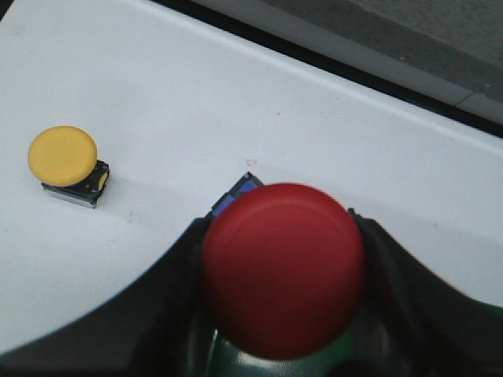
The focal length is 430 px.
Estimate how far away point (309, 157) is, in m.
0.384
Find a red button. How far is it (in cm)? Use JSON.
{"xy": [284, 255], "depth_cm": 10.1}
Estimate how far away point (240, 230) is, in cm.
10.2
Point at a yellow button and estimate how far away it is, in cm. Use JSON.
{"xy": [63, 152], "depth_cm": 25.7}
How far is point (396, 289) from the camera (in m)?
0.086
